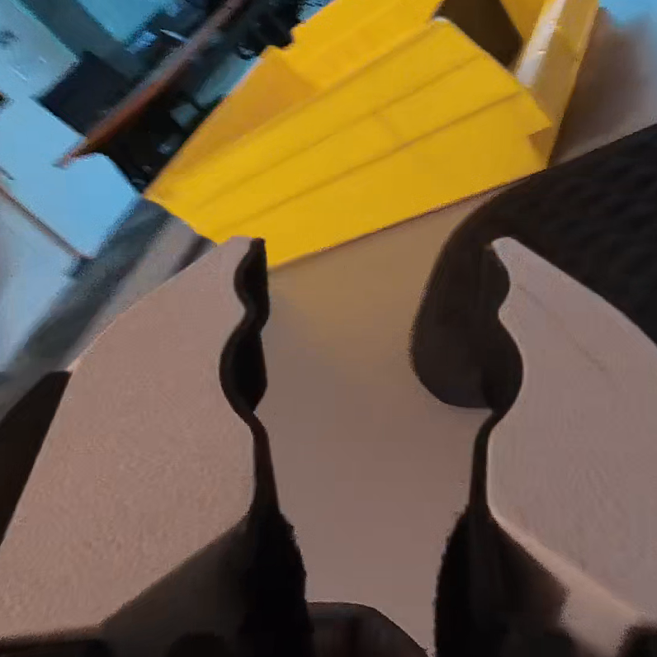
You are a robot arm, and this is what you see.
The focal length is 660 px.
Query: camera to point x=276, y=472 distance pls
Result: 33.5 centimetres
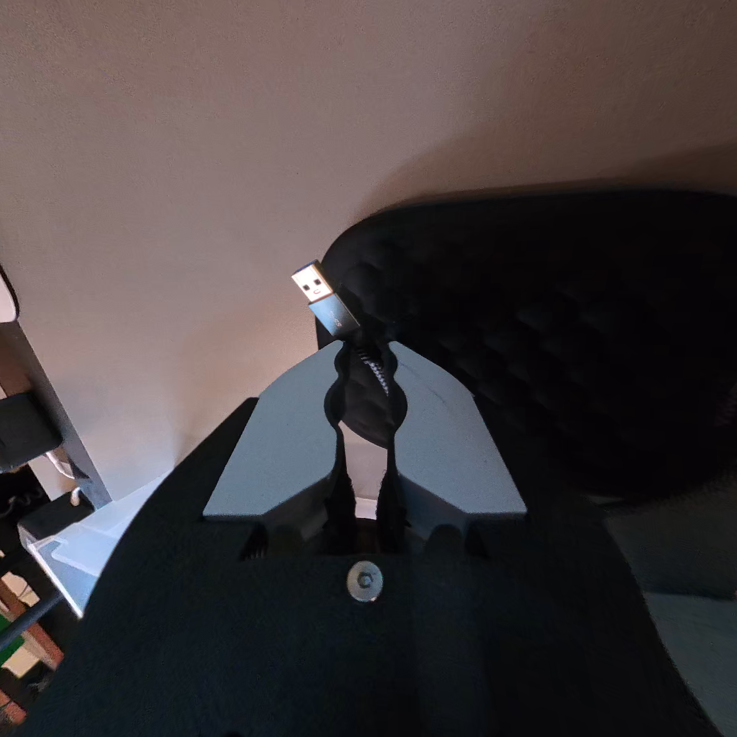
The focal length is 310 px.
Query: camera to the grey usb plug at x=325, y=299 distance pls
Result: 12.7 centimetres
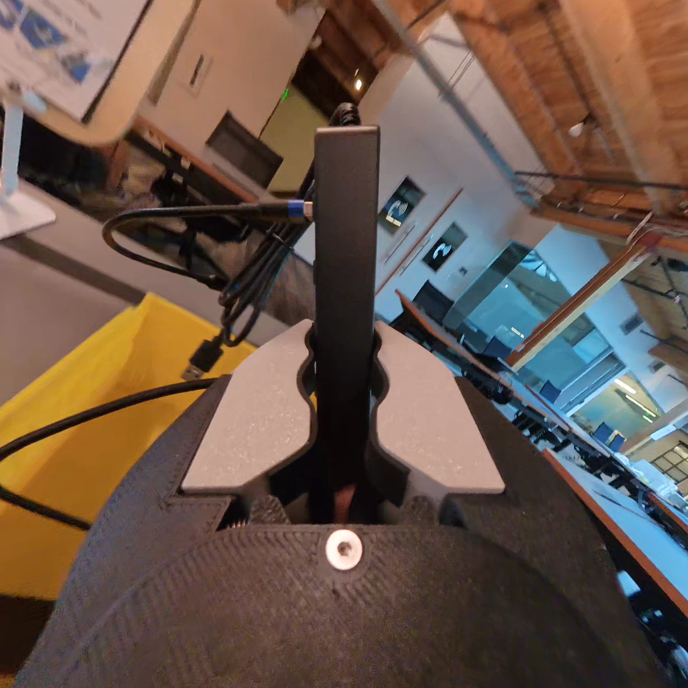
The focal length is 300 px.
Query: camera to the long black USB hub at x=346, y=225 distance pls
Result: 9.9 centimetres
